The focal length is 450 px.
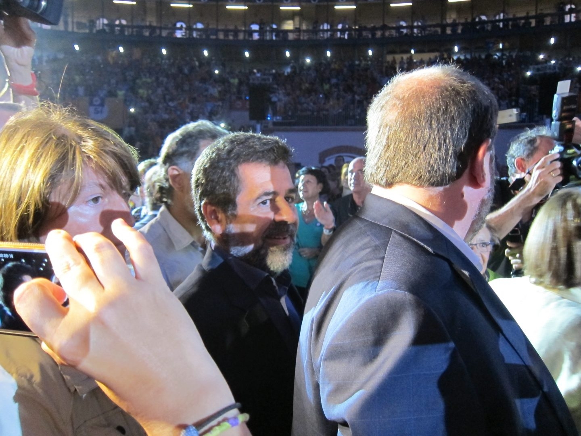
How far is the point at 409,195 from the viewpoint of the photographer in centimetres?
122

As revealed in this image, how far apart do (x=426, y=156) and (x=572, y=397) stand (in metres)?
1.03

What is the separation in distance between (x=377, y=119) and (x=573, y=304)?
41.7 inches

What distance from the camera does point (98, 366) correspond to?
0.52 m

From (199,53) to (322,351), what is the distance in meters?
27.0

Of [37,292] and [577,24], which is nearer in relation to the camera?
[37,292]

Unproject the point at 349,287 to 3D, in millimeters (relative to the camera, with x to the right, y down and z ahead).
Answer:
(137, 160, 1039)

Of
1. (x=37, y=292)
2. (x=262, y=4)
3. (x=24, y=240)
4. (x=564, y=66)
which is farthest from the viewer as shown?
(x=262, y=4)

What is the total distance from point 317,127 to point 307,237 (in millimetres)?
12296

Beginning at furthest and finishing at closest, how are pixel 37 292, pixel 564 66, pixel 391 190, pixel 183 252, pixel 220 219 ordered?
pixel 564 66, pixel 183 252, pixel 220 219, pixel 391 190, pixel 37 292

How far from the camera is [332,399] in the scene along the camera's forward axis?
998 mm

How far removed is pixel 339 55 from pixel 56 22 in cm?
2548

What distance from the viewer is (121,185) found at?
109cm

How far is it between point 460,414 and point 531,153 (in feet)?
9.71

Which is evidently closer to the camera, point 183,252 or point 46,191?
point 46,191

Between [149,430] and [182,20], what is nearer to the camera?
[149,430]

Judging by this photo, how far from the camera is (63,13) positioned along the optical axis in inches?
997

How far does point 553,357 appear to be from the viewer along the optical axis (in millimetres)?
1562

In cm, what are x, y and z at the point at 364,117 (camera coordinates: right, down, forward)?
(270, -366, 1641)

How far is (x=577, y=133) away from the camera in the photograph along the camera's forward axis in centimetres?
325

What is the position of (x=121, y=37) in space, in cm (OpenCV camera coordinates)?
(-902, -964, 2400)

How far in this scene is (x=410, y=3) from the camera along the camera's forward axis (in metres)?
27.1

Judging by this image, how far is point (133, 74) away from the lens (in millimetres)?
22109
